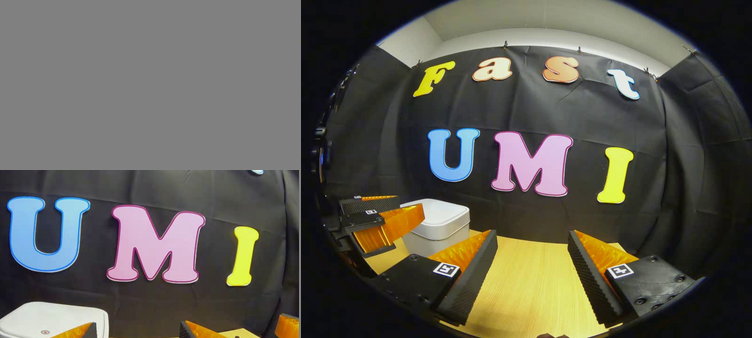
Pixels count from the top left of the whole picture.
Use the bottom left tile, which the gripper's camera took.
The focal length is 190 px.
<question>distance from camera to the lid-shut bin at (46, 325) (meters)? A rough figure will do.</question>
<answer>0.27 m</answer>
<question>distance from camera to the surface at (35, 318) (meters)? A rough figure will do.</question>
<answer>0.29 m</answer>
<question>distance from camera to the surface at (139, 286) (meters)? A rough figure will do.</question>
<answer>0.69 m</answer>
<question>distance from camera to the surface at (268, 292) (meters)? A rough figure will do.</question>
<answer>0.80 m</answer>
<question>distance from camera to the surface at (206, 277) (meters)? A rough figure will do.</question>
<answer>0.73 m</answer>
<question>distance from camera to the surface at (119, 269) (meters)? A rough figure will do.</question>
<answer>0.67 m</answer>
